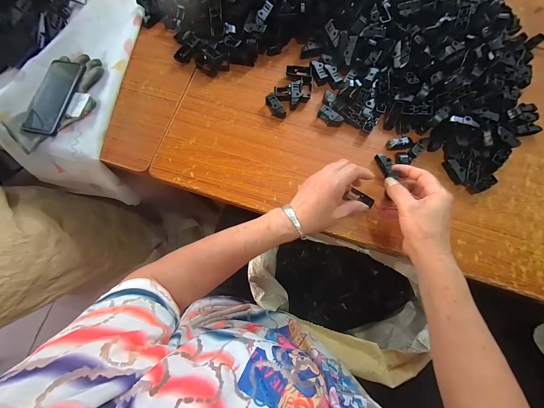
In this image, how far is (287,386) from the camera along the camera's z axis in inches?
9.57

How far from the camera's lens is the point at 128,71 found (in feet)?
1.620

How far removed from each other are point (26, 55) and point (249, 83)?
1.516ft

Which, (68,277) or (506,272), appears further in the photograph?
(68,277)

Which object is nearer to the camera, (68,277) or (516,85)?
(516,85)

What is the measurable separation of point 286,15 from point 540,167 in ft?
1.768

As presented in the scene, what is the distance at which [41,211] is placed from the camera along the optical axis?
0.529 metres

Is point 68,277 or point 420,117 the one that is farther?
point 68,277

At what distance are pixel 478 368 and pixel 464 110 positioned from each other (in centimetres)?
37.8

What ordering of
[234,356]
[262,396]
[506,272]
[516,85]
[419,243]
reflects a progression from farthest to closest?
[516,85] → [506,272] → [419,243] → [234,356] → [262,396]

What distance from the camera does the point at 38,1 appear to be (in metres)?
0.501

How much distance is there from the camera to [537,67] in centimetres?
47.7

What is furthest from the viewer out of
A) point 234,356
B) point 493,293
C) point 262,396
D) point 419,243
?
point 493,293

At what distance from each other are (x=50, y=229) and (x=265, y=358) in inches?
21.64

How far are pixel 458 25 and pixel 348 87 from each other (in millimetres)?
201

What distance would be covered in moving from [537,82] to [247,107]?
1.872ft

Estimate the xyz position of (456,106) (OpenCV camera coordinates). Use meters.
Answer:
(0.315, -0.166, 0.408)

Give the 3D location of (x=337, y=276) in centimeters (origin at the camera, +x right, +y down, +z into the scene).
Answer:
(14.5, 16.0, 52.9)

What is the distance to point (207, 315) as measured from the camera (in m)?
0.446

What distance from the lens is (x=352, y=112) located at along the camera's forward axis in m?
0.451

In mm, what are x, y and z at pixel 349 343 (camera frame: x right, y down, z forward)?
(132, 237, 407)

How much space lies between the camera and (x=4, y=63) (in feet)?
1.640

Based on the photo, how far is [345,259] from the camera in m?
0.533
